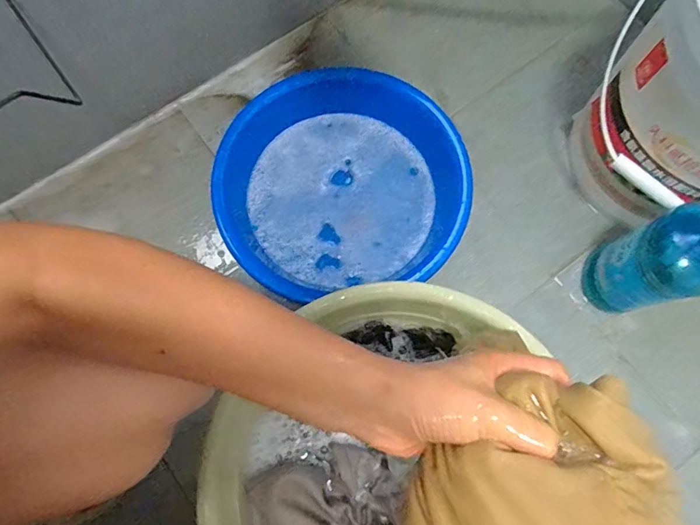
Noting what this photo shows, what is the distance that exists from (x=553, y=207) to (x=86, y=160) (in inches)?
28.29

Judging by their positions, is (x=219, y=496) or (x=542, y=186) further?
(x=542, y=186)

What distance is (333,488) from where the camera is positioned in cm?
52.9

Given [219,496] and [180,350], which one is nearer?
[180,350]

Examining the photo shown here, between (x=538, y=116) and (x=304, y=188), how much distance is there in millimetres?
392

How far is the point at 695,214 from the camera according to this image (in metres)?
0.503

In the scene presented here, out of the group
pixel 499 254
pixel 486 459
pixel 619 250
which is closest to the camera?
pixel 486 459

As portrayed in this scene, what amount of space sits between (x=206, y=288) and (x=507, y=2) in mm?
752

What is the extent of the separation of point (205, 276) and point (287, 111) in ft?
1.481

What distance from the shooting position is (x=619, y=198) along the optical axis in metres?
0.641

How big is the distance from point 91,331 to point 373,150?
1.671 feet

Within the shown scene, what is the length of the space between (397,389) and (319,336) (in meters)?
0.053

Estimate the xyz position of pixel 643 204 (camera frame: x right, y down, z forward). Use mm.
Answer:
(397, -78, 618)

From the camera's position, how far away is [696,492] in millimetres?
608

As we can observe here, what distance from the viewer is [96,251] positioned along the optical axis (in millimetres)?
255

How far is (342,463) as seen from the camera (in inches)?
21.12

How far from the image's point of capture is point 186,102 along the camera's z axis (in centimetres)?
73.8

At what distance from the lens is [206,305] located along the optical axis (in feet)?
0.861

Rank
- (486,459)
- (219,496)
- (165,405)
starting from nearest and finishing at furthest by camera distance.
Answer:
(486,459) → (165,405) → (219,496)

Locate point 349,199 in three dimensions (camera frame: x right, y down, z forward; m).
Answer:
(0.000, -0.093, 0.675)

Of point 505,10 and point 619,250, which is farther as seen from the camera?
point 505,10

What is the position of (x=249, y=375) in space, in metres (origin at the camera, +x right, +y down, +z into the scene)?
(-0.058, 0.066, 0.267)

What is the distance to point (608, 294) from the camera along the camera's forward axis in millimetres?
603
